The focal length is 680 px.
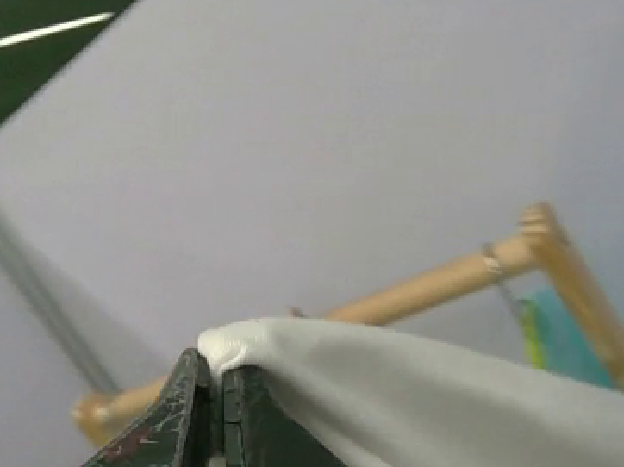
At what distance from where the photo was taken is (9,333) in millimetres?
997

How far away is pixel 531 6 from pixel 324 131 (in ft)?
0.801

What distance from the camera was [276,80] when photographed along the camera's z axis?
770 millimetres

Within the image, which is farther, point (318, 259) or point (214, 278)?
point (214, 278)

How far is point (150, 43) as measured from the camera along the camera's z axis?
0.800 metres

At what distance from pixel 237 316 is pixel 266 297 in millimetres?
62

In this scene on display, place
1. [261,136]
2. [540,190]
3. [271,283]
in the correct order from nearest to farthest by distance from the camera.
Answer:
[540,190], [261,136], [271,283]

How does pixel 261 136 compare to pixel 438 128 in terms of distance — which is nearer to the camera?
pixel 438 128

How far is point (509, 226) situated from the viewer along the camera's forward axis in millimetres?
751

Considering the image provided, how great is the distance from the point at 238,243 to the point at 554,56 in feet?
1.409

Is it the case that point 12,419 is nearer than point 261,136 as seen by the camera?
No

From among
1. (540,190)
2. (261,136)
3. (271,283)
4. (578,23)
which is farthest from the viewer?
(271,283)

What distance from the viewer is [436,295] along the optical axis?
0.534m

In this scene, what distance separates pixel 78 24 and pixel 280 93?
263.0 cm

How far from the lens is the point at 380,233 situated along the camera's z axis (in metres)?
0.809

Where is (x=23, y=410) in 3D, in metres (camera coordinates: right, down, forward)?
(-0.436, 0.269, 0.972)

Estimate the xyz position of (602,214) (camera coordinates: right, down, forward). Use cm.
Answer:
(29.2, -1.9, 71.5)

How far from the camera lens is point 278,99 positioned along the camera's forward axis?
2.559 feet

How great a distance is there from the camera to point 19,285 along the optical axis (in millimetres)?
1028

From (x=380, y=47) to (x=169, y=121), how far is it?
280 millimetres

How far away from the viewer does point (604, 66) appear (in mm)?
660

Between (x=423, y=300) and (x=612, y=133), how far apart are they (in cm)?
29.0

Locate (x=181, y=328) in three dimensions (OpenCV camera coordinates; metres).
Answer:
(-0.193, 0.140, 0.982)
